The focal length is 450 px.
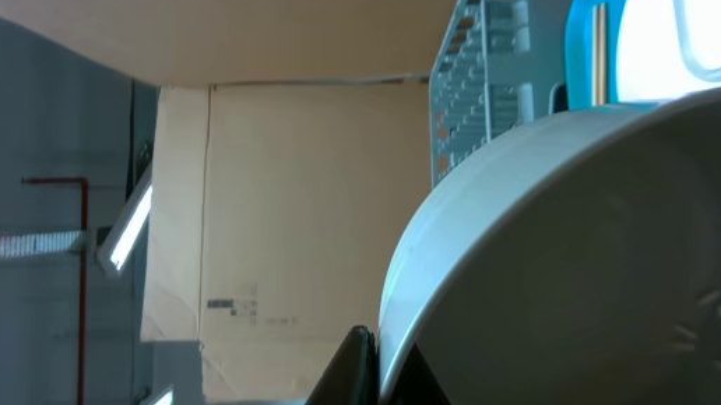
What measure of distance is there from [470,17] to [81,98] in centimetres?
351.4

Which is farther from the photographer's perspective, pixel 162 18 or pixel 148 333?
pixel 148 333

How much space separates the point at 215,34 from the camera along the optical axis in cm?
79.4

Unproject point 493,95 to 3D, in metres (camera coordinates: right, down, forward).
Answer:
(0.146, -0.117, 0.486)

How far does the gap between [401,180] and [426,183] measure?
0.065 meters

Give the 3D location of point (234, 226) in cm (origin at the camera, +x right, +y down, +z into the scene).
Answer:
(-32.5, 6.2, 118.9)

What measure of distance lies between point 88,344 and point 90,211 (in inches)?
37.11

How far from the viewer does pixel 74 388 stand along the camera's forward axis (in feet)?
11.124

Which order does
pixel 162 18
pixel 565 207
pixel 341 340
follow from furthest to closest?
pixel 341 340 → pixel 162 18 → pixel 565 207

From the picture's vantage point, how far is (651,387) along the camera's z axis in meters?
0.134

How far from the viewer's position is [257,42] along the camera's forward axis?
2.757 feet

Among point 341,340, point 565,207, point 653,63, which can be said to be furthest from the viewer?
point 341,340

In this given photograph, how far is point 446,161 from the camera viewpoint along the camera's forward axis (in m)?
0.964

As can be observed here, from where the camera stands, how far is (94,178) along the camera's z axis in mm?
3354

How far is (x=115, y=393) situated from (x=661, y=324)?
3892mm

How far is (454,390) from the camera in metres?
0.132

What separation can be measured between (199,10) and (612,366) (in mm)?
723

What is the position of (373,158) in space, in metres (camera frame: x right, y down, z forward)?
(0.036, -0.115, 1.176)

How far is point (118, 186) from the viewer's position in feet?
11.104

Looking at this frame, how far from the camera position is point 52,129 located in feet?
10.883

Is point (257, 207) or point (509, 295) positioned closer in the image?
point (509, 295)

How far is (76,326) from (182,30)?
3426 millimetres

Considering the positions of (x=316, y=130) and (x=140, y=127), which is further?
(x=140, y=127)
